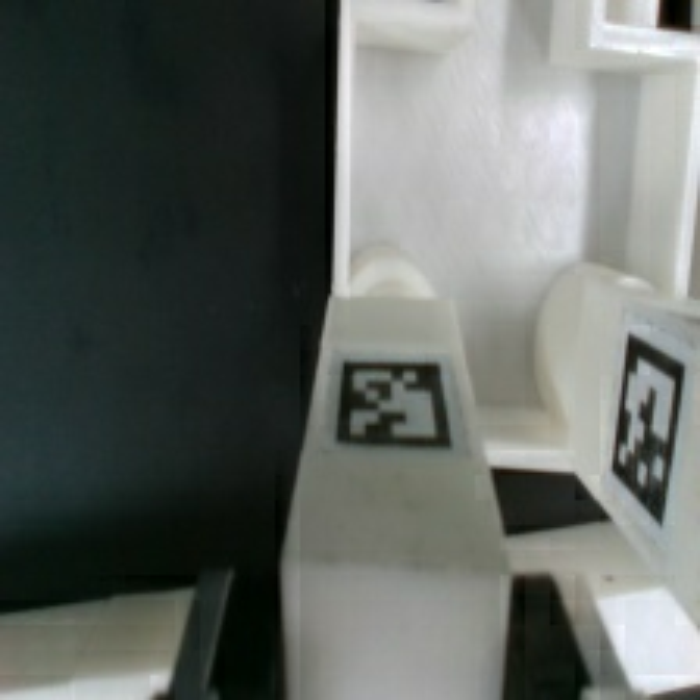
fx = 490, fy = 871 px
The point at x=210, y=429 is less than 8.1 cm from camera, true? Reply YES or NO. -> NO
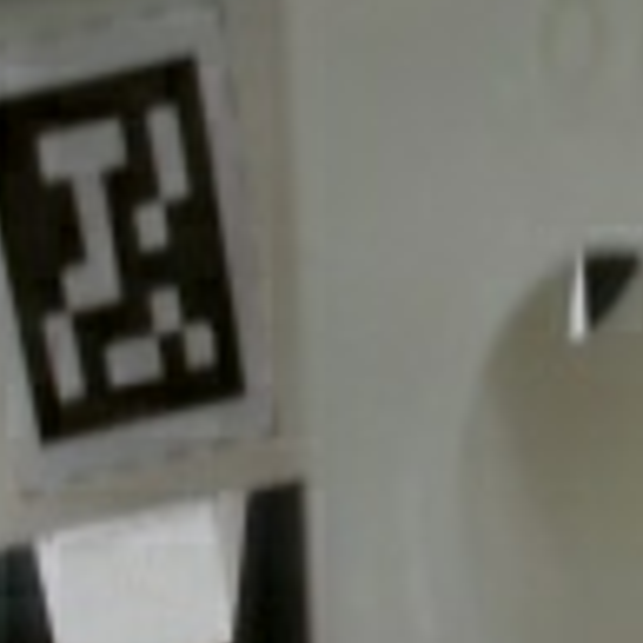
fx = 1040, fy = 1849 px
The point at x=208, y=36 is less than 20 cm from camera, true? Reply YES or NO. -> YES
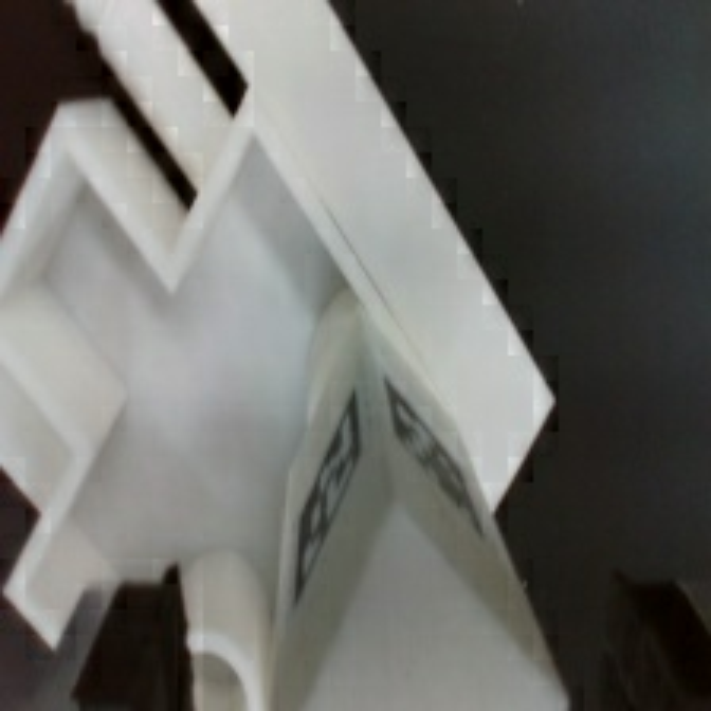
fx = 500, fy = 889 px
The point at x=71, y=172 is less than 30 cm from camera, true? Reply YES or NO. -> YES
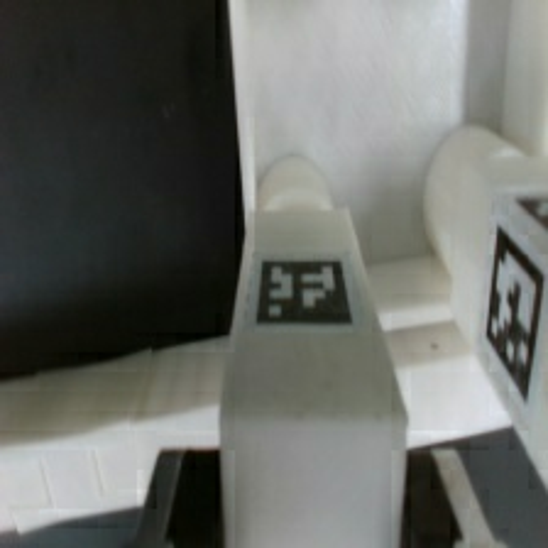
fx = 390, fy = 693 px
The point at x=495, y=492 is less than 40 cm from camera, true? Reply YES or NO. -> YES
